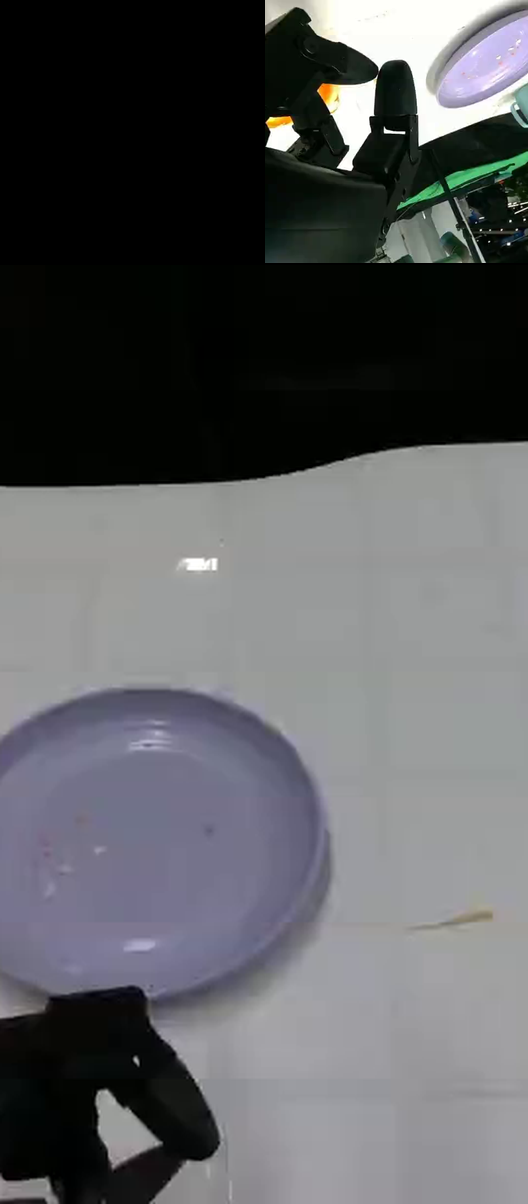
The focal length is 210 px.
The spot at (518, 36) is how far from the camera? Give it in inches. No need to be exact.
13
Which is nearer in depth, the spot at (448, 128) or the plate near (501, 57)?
plate near (501, 57)
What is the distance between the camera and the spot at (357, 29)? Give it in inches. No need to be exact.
9
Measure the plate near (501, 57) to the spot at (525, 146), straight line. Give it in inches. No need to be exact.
21
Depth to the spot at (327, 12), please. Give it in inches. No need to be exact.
8
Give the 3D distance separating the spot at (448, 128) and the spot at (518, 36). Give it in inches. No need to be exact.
10
